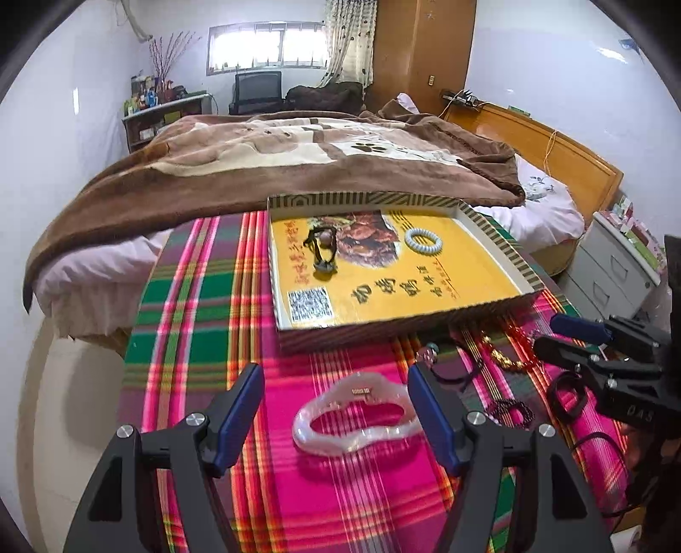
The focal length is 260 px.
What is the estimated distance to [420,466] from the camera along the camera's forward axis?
15.5cm

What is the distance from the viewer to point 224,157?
1.978 ft

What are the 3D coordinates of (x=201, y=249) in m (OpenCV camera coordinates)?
(-0.176, -0.062, 0.299)

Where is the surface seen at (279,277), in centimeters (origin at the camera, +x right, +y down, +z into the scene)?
(-6.2, -2.2, 27.3)

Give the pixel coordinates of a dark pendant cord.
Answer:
(324, 251)

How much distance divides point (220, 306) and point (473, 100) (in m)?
2.123

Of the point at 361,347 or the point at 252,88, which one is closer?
the point at 361,347

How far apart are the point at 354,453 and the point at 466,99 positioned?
2.178 metres

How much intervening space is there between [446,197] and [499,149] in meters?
1.038

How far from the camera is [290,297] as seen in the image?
25.5 centimetres

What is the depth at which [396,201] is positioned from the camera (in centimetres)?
38.9

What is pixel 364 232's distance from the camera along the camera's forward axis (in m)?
0.345

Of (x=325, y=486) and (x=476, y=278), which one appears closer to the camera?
(x=325, y=486)

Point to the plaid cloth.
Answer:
(192,340)

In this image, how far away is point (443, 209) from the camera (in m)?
0.414

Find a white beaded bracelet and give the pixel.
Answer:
(424, 240)

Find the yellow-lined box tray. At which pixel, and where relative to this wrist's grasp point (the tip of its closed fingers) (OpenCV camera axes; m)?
[496,238], offset (0.242, -0.126, 0.211)

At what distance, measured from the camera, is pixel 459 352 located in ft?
0.754

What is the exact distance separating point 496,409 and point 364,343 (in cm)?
13.7

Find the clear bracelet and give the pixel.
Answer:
(356, 419)

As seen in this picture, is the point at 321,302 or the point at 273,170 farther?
the point at 273,170

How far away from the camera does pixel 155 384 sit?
0.569 feet
